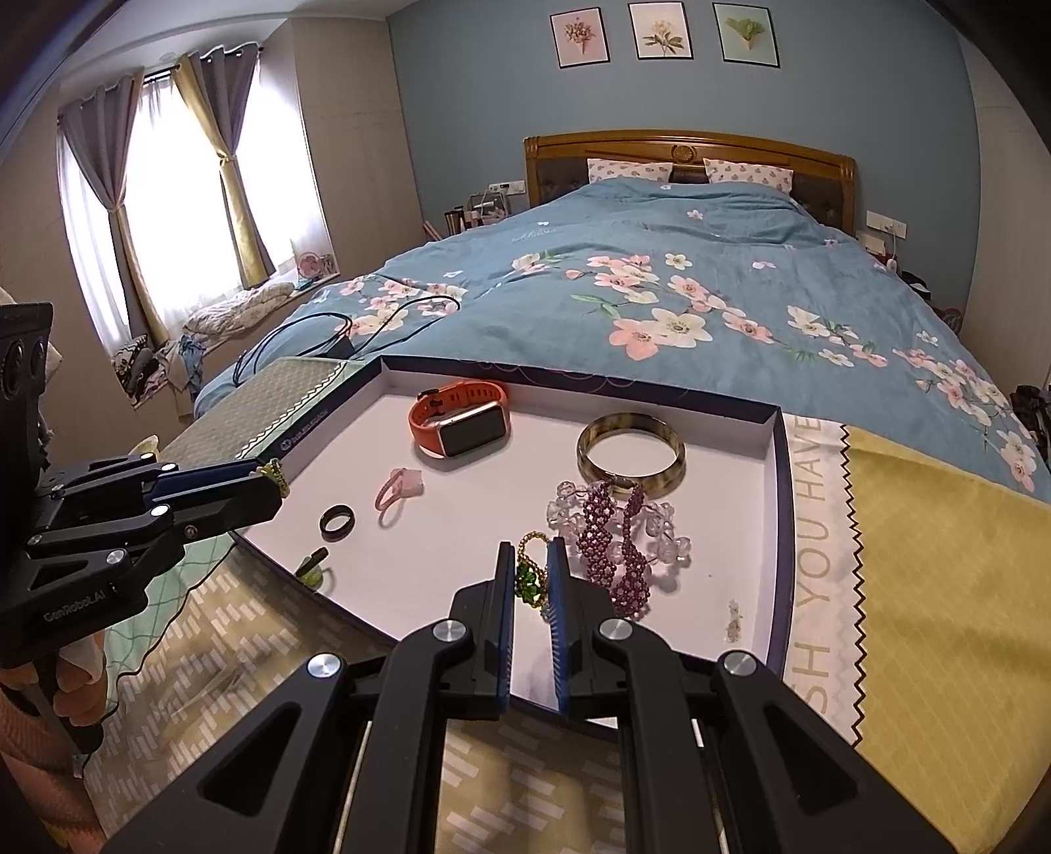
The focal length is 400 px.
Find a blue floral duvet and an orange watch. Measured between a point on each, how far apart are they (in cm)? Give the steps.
Blue floral duvet: pixel (691, 286), depth ≈ 64.9 cm
Orange watch: pixel (479, 422), depth ≈ 24.1 cm
Offset in the image plane ≈ 43.6 cm
Depth offset = 64.9 - 24.1 = 40.8 cm
Total distance = sqrt(offset in the image plane^2 + depth offset^2) = sqrt(43.6^2 + 40.8^2) = 59.7 cm
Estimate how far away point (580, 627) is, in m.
0.083
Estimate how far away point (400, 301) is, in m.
0.875
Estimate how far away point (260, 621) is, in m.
0.166
